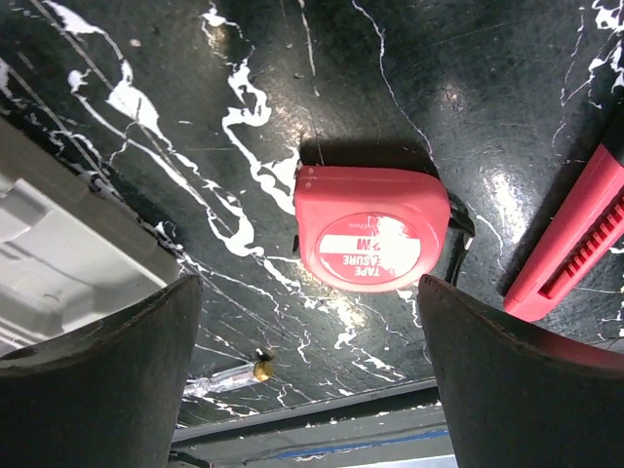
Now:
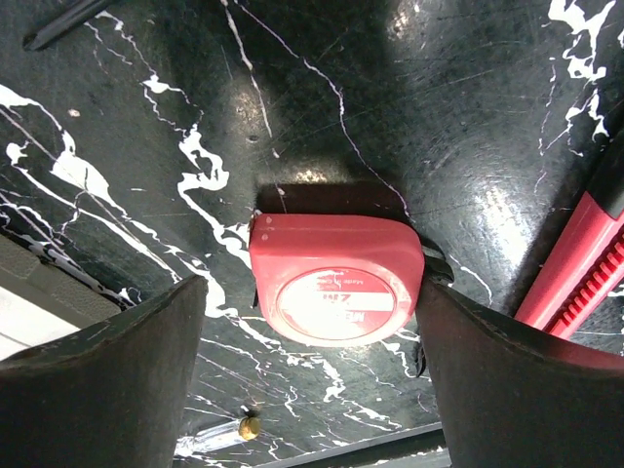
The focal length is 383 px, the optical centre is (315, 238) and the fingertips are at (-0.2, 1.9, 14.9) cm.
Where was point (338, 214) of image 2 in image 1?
[374, 167]
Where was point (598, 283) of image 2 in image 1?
[604, 234]
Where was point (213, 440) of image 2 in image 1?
[227, 380]
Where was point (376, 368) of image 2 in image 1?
[387, 315]
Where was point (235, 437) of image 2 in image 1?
[249, 377]
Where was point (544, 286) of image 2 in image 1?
[553, 237]
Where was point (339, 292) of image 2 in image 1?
[372, 237]
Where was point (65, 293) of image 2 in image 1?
[111, 220]
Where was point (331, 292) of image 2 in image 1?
[365, 237]
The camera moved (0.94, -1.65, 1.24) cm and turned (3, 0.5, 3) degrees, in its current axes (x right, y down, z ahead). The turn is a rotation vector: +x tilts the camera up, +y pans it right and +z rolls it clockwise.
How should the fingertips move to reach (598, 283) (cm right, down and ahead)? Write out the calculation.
In image 1: (604, 234)
Lens distortion: small
Corrected for the turn = (604, 234) rotated by (-3, -0.5, -3) degrees = (599, 239)
Shift in y = 239 - 283 = -44 px
Pixels from centre = 239 - 238 = 1 px
Depth = (focal length * move down - pixels from centre * move ahead) / shift = (383 * (-1.65) - 1 * 1.24) / (-44) = (-631.95 - 1.24) / (-44) = -633.19 / (-44) = 14.4 cm
Right of the camera ≈ 10.8 cm
Down from the camera ≈ 1.7 cm
Offset = (right, down, depth) - fingertips = (10.8, 1.7, 14.4) - (-0.2, 1.9, 14.9) = (11.0, -0.2, -0.5) cm
If I closed now, would that point be between the fingertips? no
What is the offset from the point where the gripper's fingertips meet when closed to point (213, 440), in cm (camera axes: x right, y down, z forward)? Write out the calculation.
In image 1: (227, 380)
Lens distortion: small
Corrected for the turn = (227, 380) rotated by (-3, -0.5, -3) degrees = (230, 408)
Shift in y = 408 - 440 = -32 px
Pixels from centre = 408 - 238 = 170 px
Depth = (focal length * move down - pixels from centre * move ahead) / shift = (383 * (-1.65) - 170 * 1.24) / (-32) = (-631.95 - 210.8) / (-32) = -842.75 / (-32) = 26.3 cm
Right of the camera ≈ -7.1 cm
Down from the camera ≈ 14.0 cm
Offset = (right, down, depth) - fingertips = (-7.1, 14.0, 26.3) - (-0.2, 1.9, 14.9) = (-6.9, 12.1, 11.4) cm
If I closed now, would that point be between the fingertips? no
